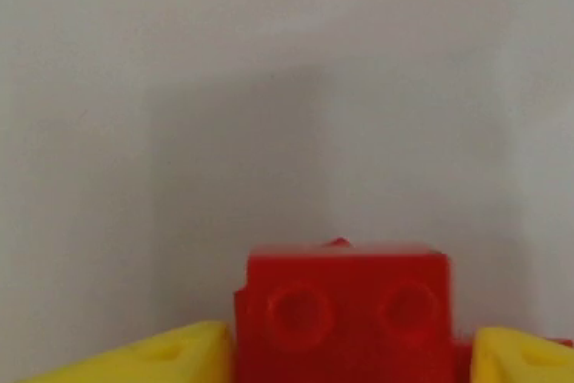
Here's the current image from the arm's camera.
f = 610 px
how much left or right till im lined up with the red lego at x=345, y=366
Left: 0.1 cm

